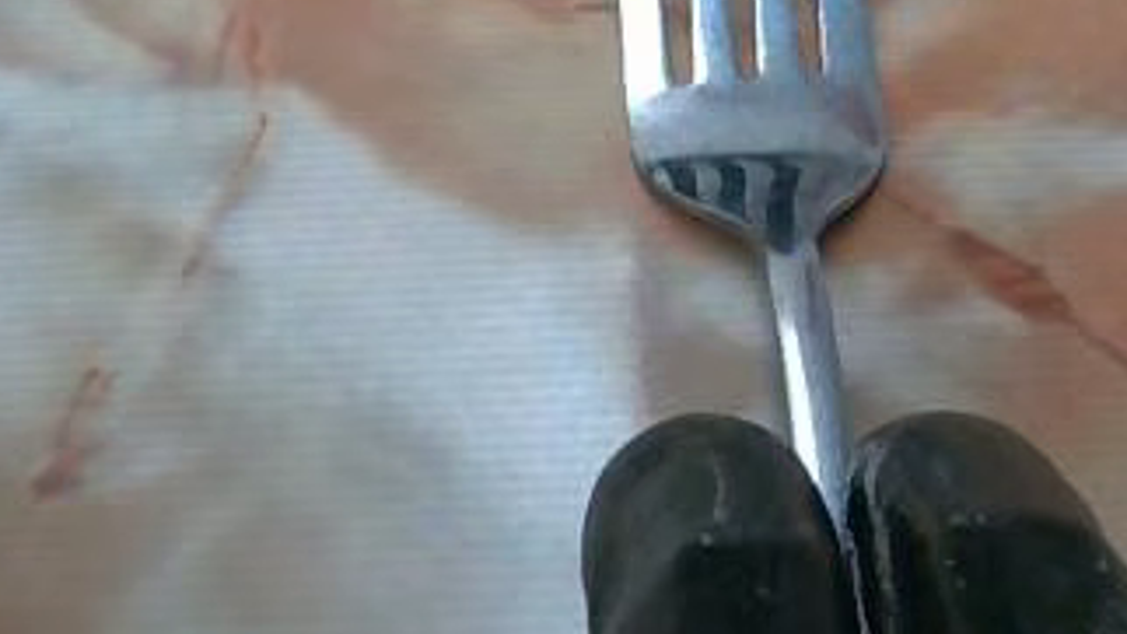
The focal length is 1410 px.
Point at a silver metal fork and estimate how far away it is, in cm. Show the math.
Location: (764, 152)
Opposite edges: (630, 132), (880, 103)
Size in pixels = √((880 - 630)² + (132 - 103)²) = 252 px
Actual size ≈ 2.4 cm
Distance = focal length · actual size / size in pixels = 1410 · 2.4 / 252 = 13.4 cm
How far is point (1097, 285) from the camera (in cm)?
12.5
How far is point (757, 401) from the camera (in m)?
0.120
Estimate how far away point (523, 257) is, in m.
0.126
